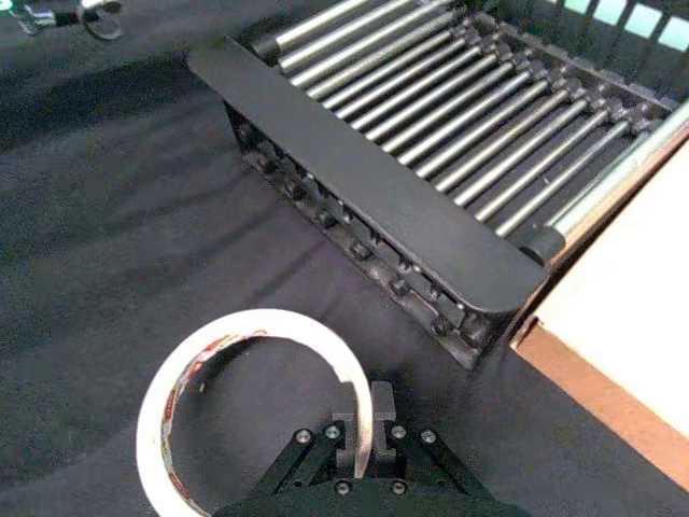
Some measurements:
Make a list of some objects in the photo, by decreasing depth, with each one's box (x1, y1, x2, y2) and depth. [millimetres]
black metal roller rack: [189, 0, 689, 368], 286 mm
cardboard box: [515, 143, 689, 490], 222 mm

